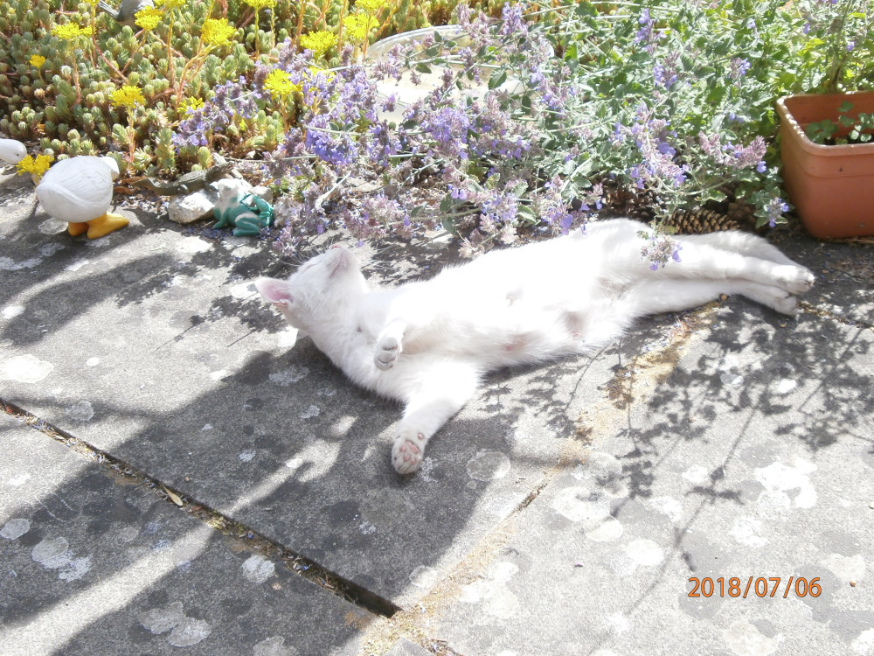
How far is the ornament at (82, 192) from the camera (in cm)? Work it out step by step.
Endpoints: (35, 189), (128, 223)
True span ≈ 14.5 cm
Apparent span = √((128 - 35)² + (223 - 189)²) = 99 px
Focal length ≈ 1160 px
Depth = focal length × true span / apparent span = 1160 × 14.5 / 99 = 169.9 cm
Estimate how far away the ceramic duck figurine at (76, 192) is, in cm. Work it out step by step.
Endpoints: (35, 188), (128, 223)
True span ≈ 14.5 cm
Apparent span = √((128 - 35)² + (223 - 188)²) = 99 px
Depth = focal length × true span / apparent span = 1160 × 14.5 / 99 = 169.9 cm
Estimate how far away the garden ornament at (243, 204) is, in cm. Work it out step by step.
Endpoints: (213, 209), (273, 209)
True span ≈ 8.8 cm
Apparent span = 273 - 213 = 60 px
Depth = focal length × true span / apparent span = 1160 × 8.8 / 60 = 170.1 cm
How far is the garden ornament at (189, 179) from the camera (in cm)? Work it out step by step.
Endpoints: (135, 185), (233, 166)
True span ≈ 15.6 cm
Apparent span = √((233 - 135)² + (185 - 166)²) = 100 px
Depth = focal length × true span / apparent span = 1160 × 15.6 / 100 = 181.0 cm
